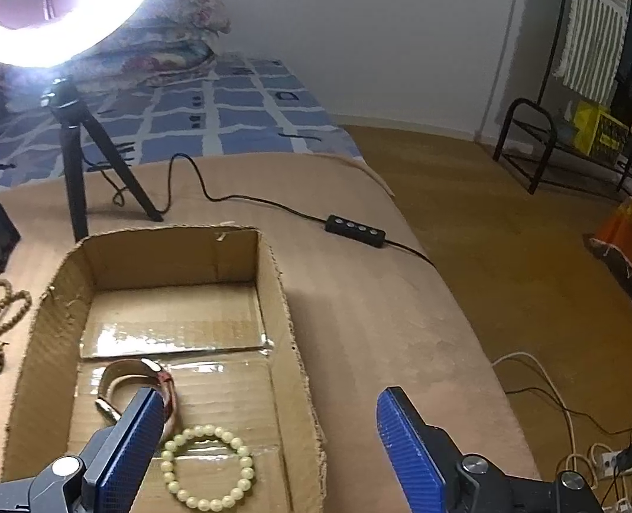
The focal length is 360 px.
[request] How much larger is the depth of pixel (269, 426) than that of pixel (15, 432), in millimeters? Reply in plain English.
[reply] Something like 92 mm.
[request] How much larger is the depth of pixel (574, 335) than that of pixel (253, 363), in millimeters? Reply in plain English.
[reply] Something like 563 mm.
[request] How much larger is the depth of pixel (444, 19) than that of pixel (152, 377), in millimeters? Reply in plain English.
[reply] Something like 1166 mm.
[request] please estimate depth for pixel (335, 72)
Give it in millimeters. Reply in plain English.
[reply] Close to 1519 mm.
